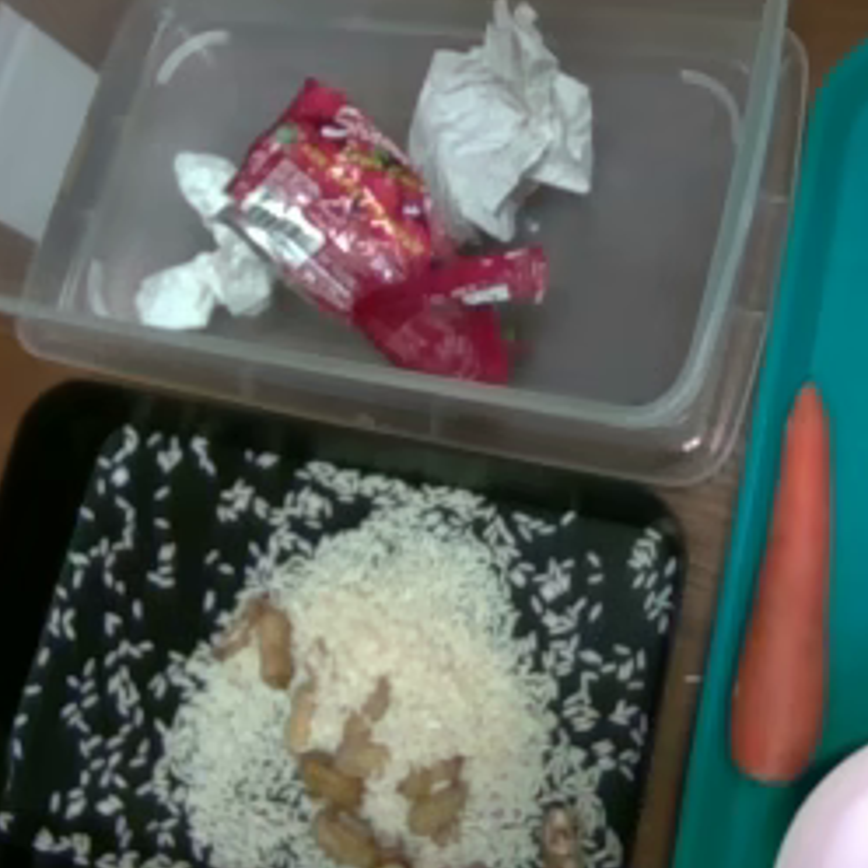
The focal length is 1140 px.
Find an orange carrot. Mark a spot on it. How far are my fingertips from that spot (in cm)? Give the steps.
Where the fingertips would meet: pixel (535, 731), depth ~ 9.5 cm
Orange carrot: pixel (778, 691), depth ~ 36.0 cm
Forward = object depth - fingertip depth = 36.0 - 9.5 = 26.5 cm
Right of the fingertips ~ 7.4 cm
Down from the fingertips ~ 8.1 cm
Distance = sqrt(forward**2 + right**2 + down**2) = sqrt(26.5**2 + 7.4**2 + 8.1**2) = 28.7 cm
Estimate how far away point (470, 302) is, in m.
0.40
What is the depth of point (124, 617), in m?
0.45
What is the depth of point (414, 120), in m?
0.45
